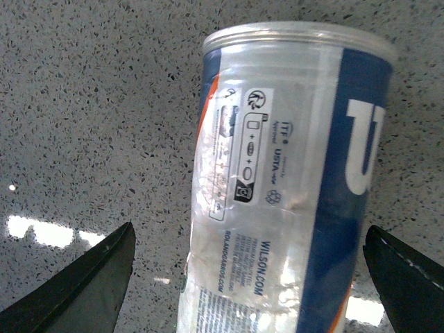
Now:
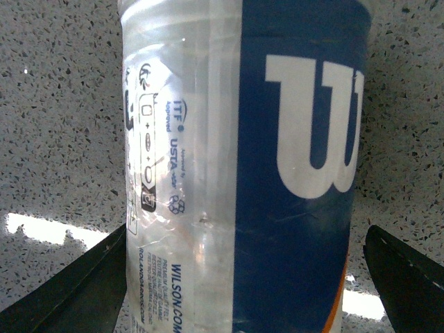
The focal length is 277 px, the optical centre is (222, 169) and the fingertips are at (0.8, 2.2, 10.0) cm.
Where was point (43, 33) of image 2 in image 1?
[76, 58]
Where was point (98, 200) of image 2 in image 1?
[118, 197]
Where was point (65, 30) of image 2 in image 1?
[95, 56]
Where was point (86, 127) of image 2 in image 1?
[110, 136]
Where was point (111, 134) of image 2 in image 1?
[130, 142]
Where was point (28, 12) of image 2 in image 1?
[64, 41]
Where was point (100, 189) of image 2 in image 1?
[120, 188]
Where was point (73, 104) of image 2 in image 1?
[99, 116]
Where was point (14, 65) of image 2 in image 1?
[51, 84]
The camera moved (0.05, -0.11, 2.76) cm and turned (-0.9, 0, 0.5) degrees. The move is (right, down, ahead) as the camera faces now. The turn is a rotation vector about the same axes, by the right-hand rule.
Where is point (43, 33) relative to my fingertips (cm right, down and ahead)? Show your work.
In image 1: (76, 58)
Lens distortion: small
Corrected for the turn = (76, 58) rotated by (0.9, 0, -0.5) degrees = (74, 54)
Disparity in x = 74 - 43 = 31 px
Pixels from centre = 74 - 222 = -148 px
Depth = (focal length * move right - pixels from centre * move ahead) / disparity = (277 * 0.05 - (-148) * 2.76) / 31 = (13.85 - (-408.48)) / 31 = 422.33 / 31 = 13.6 cm
Right of the camera: about -8.9 cm
Down from the camera: about -6.8 cm
Offset = (right, down, depth) - fingertips = (-8.9, -6.8, 13.6) - (0.8, 2.2, 10.0) = (-9.7, -9.0, 3.6) cm
Would closing now pinch that exact spot? no
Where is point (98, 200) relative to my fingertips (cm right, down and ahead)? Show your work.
In image 1: (118, 197)
Lens distortion: small
Corrected for the turn = (118, 197) rotated by (0.9, 0, -0.5) degrees = (118, 194)
Disparity in x = 118 - 98 = 20 px
Pixels from centre = 118 - 222 = -104 px
Depth = (focal length * move right - pixels from centre * move ahead) / disparity = (277 * 0.05 - (-104) * 2.76) / 20 = (13.85 - (-287.04)) / 20 = 300.89 / 20 = 15.0 cm
Right of the camera = (x - centre x) * depth / focal length = (98 - 222) * 15.0 / 277 = -6.7 cm
Down from the camera = (y - centre y) * depth / focal length = (200 - 169) * 15.0 / 277 = 1.7 cm
Offset = (right, down, depth) - fingertips = (-6.7, 1.7, 15.0) - (0.8, 2.2, 10.0) = (-7.5, -0.5, 5.0) cm
Would closing now pinch that exact spot? no
